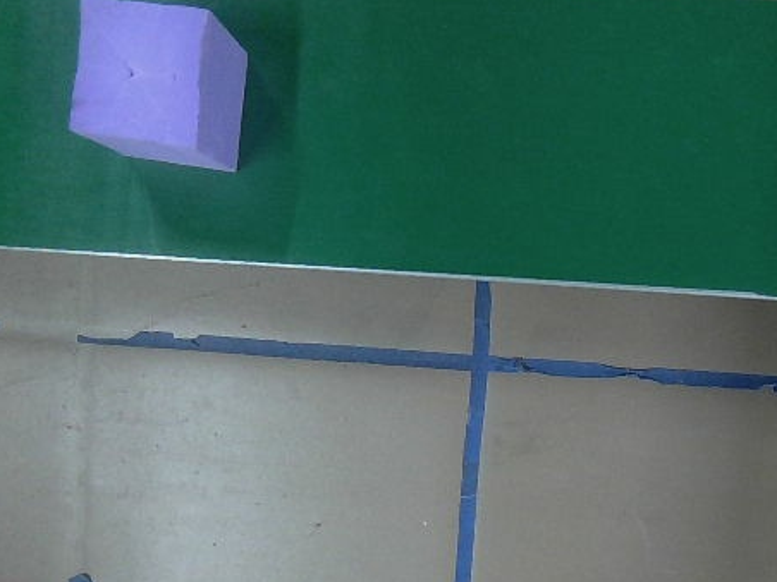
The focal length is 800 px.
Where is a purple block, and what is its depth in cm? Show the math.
Location: (159, 83)
Endpoints: (76, 74), (244, 93)
Apparent span = √((244 - 76)² + (93 - 74)²) = 169 px
Real span ≈ 7.7 cm
Depth = focal length × real span / apparent span = 800 × 7.7 / 169 = 36.4 cm
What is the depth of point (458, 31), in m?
0.41
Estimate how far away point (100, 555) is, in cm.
51.9
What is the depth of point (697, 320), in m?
0.49
